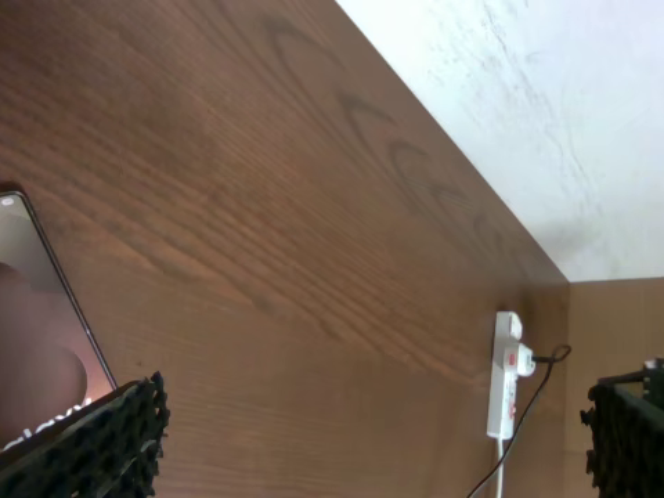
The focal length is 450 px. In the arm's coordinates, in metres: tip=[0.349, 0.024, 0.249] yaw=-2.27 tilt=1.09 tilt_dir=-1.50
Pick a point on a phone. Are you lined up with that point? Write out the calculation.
Phone: pixel (26, 372)
Going straight down, the gripper lands at: (4, 364)
Error right in the picture ≈ 0.010 m
Error up in the picture ≈ -0.004 m
Picture right, in the arm's axes = (cos(yaw), sin(yaw)) = (cos(-2.27), sin(-2.27)) = (-0.644, -0.765)
Picture up, in the arm's axes = (-sin(yaw), cos(yaw)) = (0.765, -0.644)
Move = error right × picture right + error up × picture up = 0.010 × (-0.644, -0.765) + (-0.004) × (0.765, -0.644) = (-0.010, -0.005) m
Goal = tip + move = (0.349, 0.024) + (-0.010, -0.005) = (0.339, 0.019) m
Length of the move = √((-0.010)² + (-0.005)²) = 0.011 m
Lined up (within 0.02 m)? 0.011 < 0.02, so yes
